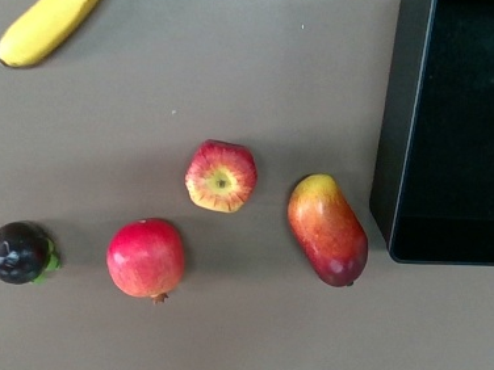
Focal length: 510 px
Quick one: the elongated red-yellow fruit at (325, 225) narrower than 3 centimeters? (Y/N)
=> N
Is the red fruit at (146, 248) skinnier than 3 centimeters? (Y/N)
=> N
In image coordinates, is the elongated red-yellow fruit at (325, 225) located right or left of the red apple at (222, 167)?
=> right
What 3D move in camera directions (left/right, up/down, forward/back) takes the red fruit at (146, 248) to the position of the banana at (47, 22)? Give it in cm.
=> left 7.7 centimeters, then up 19.4 centimeters, then back 5.2 centimeters
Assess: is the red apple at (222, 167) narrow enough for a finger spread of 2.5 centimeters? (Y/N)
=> N
